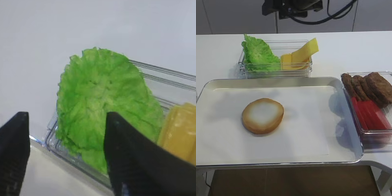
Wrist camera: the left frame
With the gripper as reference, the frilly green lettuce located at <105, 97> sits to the right.
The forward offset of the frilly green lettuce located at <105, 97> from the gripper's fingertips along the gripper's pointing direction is 0.151 m.
